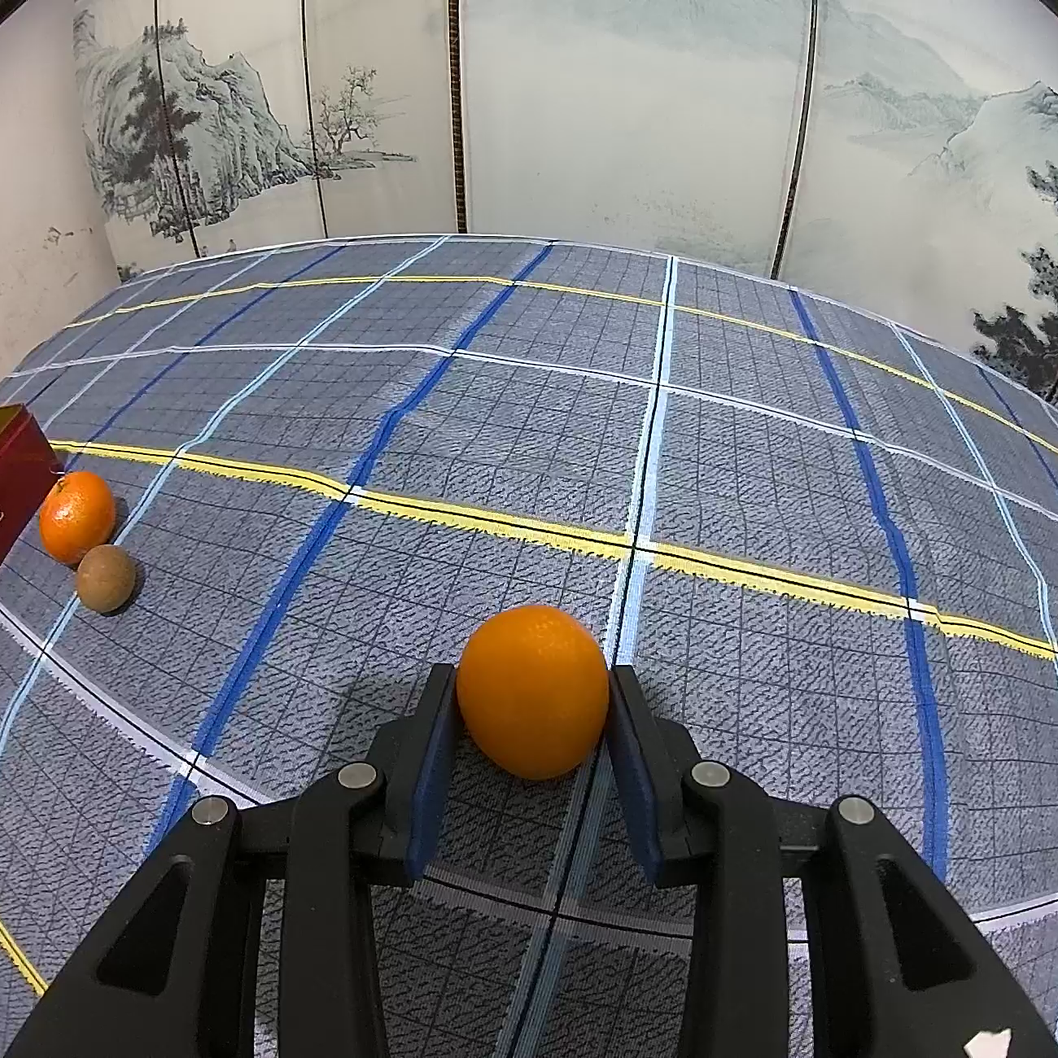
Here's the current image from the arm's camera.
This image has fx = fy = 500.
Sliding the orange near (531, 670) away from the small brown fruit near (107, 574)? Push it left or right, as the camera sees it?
right
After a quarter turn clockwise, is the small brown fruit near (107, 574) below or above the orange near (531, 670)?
above
